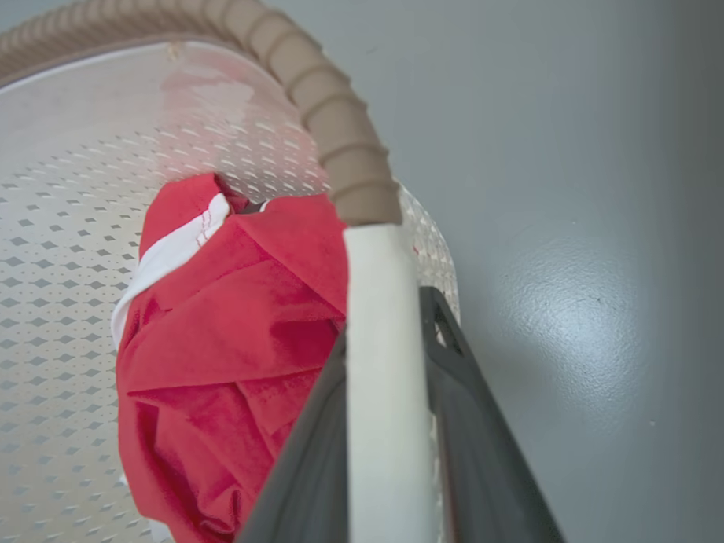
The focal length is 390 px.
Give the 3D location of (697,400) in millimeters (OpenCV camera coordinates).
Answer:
(158, 61, 168)

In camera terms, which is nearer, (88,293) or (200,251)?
(200,251)

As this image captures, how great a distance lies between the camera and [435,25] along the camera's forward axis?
23.3 centimetres

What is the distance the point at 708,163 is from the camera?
0.563ft

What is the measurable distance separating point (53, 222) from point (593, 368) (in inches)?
11.93

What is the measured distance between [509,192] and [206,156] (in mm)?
157

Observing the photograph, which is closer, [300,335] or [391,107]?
[300,335]

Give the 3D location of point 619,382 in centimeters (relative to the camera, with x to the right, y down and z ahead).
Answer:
(12.7, 5.5, 18.1)

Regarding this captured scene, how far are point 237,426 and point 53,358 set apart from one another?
16.2 cm

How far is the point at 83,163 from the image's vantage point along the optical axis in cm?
19.3

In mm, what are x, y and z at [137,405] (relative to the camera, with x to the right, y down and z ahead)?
(-98, 59, 173)

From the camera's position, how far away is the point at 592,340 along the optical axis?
187 millimetres

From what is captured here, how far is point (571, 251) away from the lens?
19.3 cm

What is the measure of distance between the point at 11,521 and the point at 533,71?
14.66 inches

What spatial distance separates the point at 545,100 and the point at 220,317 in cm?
20.0

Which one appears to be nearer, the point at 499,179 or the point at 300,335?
the point at 300,335

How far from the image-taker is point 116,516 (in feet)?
0.717

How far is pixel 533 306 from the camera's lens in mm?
197

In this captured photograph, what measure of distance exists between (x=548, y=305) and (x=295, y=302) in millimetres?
130

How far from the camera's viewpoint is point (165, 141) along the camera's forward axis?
17.7 cm

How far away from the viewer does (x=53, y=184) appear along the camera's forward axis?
0.662 ft
